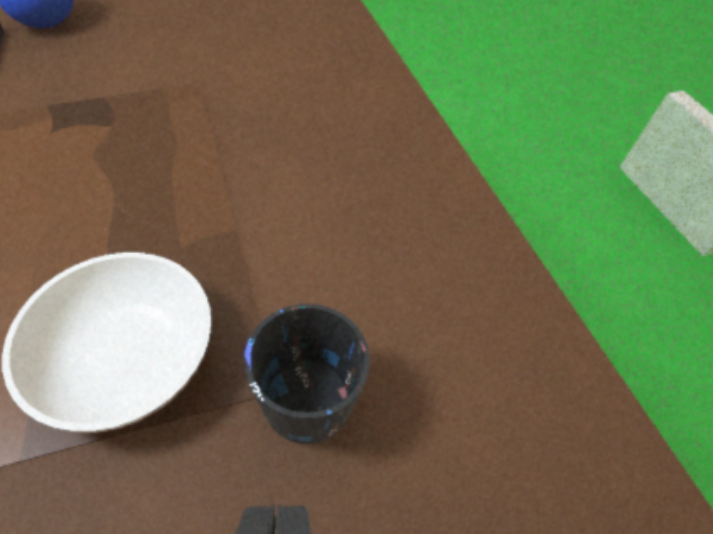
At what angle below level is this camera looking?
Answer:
53 deg
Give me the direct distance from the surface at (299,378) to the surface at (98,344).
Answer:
11.0 cm
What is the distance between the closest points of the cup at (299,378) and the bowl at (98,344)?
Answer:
2.5 cm
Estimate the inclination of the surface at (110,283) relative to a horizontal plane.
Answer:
53 deg
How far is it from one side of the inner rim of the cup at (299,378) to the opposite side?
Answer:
5.0 cm
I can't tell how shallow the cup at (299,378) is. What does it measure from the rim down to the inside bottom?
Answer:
4.6 cm
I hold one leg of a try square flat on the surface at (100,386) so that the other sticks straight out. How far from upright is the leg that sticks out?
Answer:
0 deg
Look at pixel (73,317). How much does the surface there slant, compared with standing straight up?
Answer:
48 deg
